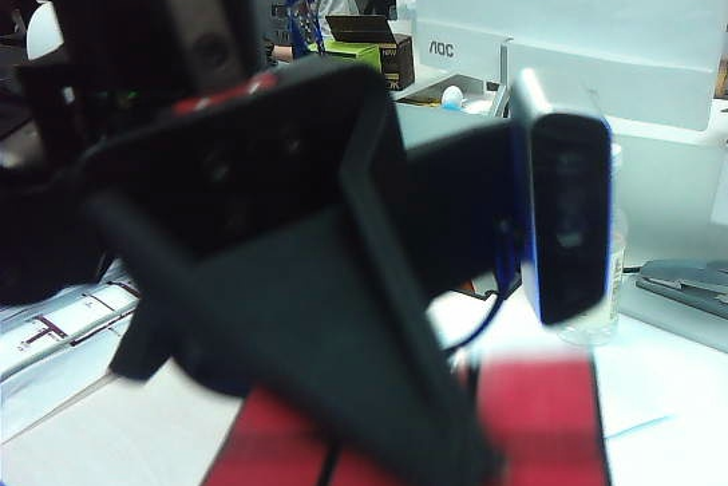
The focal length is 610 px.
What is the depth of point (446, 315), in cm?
70.2
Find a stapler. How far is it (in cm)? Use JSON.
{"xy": [715, 287], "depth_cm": 65.5}
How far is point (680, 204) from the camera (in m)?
0.678
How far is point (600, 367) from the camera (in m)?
0.611
